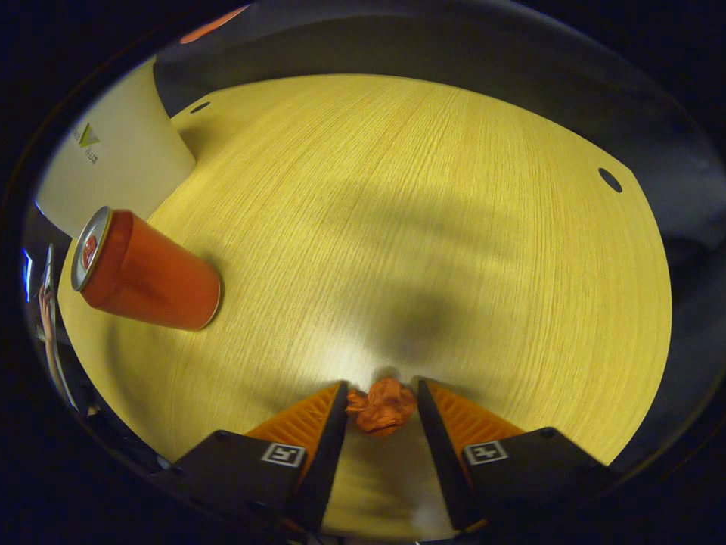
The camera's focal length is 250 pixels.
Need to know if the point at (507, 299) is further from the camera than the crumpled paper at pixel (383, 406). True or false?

True

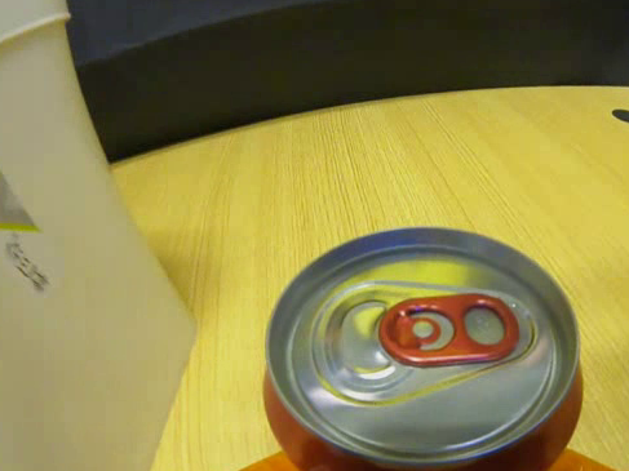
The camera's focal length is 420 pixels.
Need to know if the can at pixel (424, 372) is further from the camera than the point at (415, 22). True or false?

False

